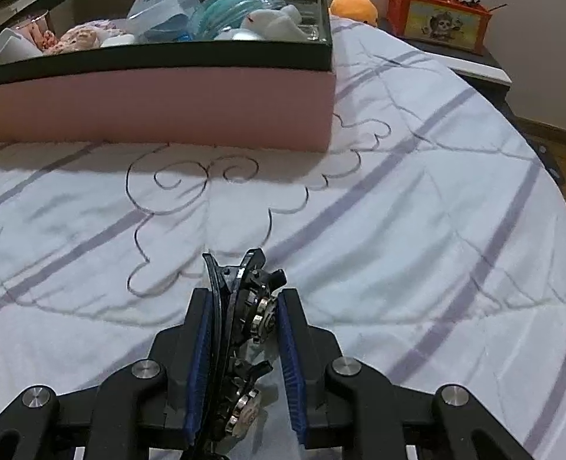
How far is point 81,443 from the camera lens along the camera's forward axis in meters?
0.060

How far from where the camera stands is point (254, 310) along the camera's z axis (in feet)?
0.369

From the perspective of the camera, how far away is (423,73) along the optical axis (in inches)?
9.42

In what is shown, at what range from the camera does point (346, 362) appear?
3.11 inches

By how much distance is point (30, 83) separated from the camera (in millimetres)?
155

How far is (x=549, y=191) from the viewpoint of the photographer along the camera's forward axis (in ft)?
0.557

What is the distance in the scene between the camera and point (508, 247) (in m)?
0.144

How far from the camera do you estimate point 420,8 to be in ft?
3.026

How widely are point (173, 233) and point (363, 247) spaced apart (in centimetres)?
7.9

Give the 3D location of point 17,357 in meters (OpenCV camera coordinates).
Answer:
(-0.102, 0.053, 0.109)

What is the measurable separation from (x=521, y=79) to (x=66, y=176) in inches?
66.53

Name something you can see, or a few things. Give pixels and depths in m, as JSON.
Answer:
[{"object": "black jewelled hair clip", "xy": [231, 372], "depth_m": 0.100}]

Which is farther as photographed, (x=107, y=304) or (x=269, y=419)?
(x=107, y=304)

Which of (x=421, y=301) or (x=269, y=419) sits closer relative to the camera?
(x=269, y=419)

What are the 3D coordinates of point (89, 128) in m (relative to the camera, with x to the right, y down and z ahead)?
(-0.109, -0.058, 0.180)

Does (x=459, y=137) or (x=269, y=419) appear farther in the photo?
(x=459, y=137)

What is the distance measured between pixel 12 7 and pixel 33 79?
98.1 centimetres

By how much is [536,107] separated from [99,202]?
180.2 centimetres
